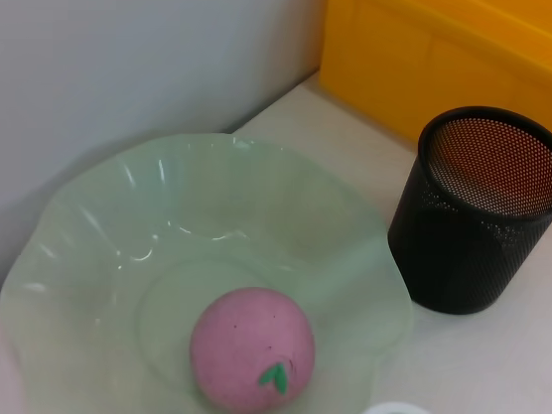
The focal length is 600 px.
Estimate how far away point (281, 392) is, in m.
0.31
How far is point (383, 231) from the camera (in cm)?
36.0
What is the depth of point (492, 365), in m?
0.36
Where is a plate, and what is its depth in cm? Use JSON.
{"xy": [125, 236], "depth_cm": 39.8}
